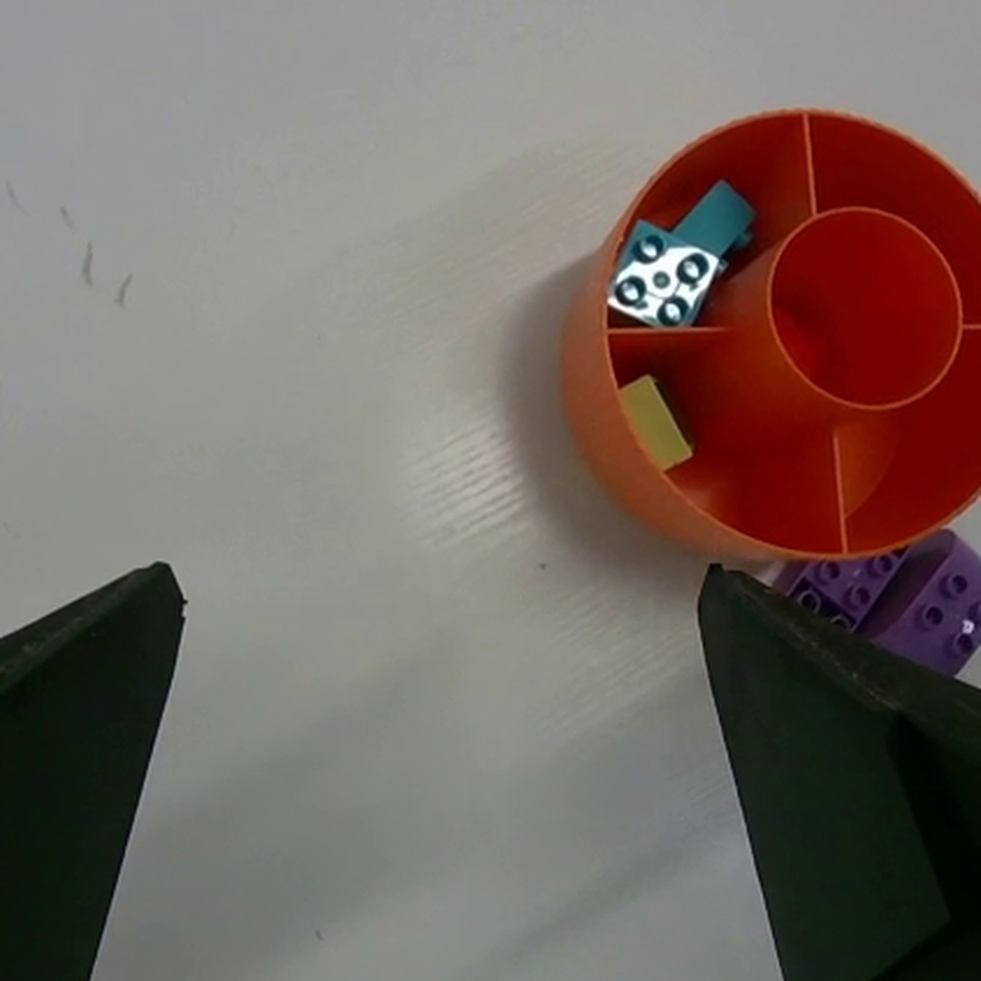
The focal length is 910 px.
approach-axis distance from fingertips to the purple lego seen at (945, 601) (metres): 0.103
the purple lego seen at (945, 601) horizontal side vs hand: right
